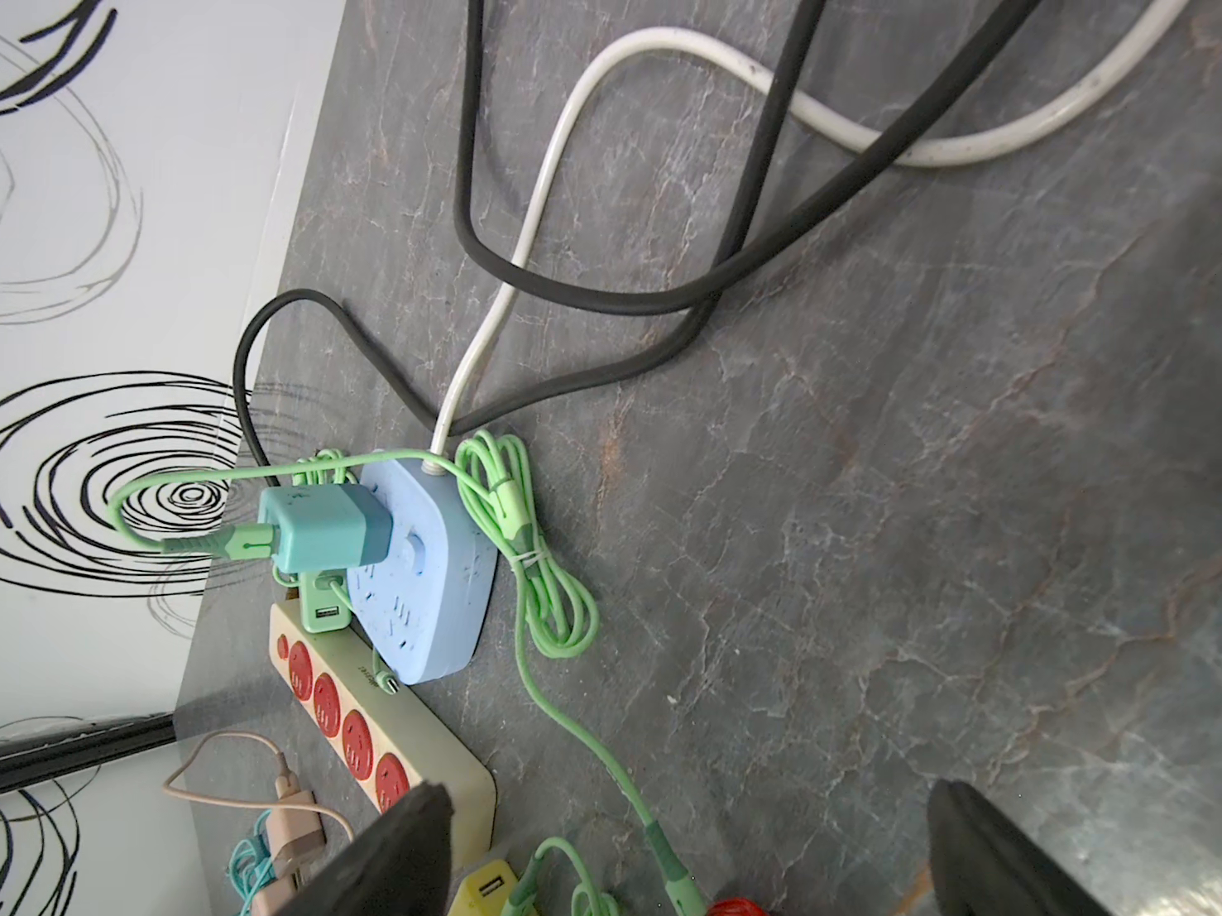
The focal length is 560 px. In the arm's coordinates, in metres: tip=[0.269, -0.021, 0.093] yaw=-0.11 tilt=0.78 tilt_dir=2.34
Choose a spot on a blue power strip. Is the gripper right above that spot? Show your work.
Blue power strip: pixel (420, 593)
Where the gripper would land: (872, 680)
Error right in the image: about -0.208 m
Error up in the image: about 0.006 m
Image right, in the arm's axes = (cos(yaw), sin(yaw)) = (cos(-0.11), sin(-0.11)) = (0.994, -0.110)
Image up, in the arm's axes = (-sin(yaw), cos(yaw)) = (0.110, 0.994)
Move = error right * image right + error up * image up = -0.208 * (0.994, -0.110) + 0.006 * (0.110, 0.994) = (-0.206, 0.029) m
New position = tip + move = (0.269, -0.021) + (-0.206, 0.029) = (0.063, 0.008) m
Length of the move = sqrt((-0.206)^2 + 0.029^2) = 0.208 m
Lined up (within 0.02 m)? 0.208 >= 0.02, so no
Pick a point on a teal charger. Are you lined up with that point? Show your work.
Teal charger: pixel (327, 525)
Where the gripper would land: (872, 680)
Error right in the image: about -0.231 m
Error up in the image: about 0.037 m
Image right, in the arm's axes = (cos(yaw), sin(yaw)) = (cos(-0.11), sin(-0.11)) = (0.994, -0.110)
Image up, in the arm's axes = (-sin(yaw), cos(yaw)) = (0.110, 0.994)
Move = error right * image right + error up * image up = -0.231 * (0.994, -0.110) + 0.037 * (0.110, 0.994) = (-0.226, 0.062) m
New position = tip + move = (0.269, -0.021) + (-0.226, 0.062) = (0.043, 0.041) m
Length of the move = sqrt((-0.226)^2 + 0.062^2) = 0.234 m
Lined up (within 0.02 m)? 0.234 >= 0.02, so no
